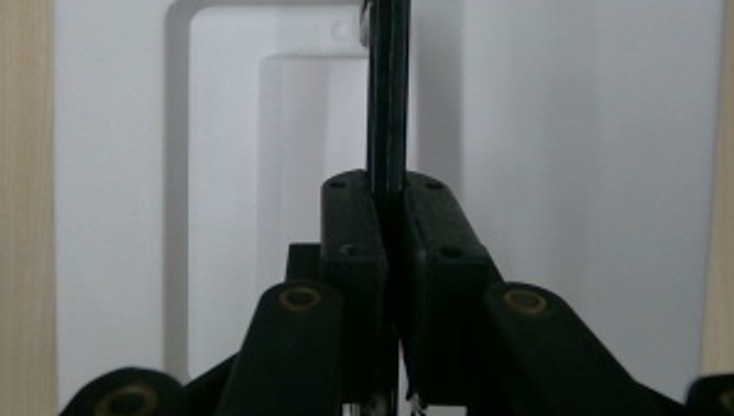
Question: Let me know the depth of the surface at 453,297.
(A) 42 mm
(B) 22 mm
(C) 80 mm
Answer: C

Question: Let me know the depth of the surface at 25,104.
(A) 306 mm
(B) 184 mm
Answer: A

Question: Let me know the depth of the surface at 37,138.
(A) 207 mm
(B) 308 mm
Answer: B

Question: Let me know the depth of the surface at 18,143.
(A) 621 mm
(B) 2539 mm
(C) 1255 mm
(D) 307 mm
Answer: D

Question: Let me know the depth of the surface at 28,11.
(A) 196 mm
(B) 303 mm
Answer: B

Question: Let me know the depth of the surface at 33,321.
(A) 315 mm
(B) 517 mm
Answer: A

